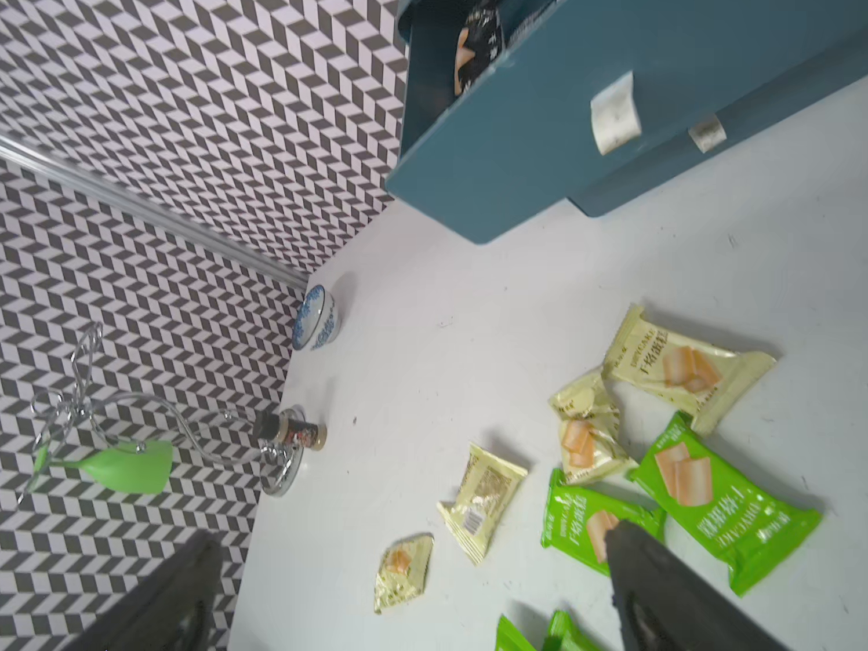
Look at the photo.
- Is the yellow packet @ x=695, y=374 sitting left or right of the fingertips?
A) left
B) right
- B) right
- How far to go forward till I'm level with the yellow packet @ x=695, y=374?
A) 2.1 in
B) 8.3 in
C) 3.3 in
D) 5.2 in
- D) 5.2 in
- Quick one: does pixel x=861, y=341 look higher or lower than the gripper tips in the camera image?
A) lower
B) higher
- B) higher
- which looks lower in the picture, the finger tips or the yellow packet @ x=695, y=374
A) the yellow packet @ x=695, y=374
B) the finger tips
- B) the finger tips
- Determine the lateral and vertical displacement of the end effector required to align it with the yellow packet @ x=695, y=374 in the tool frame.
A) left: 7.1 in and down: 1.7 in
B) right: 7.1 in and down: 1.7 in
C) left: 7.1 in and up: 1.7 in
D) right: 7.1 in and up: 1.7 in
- B) right: 7.1 in and down: 1.7 in
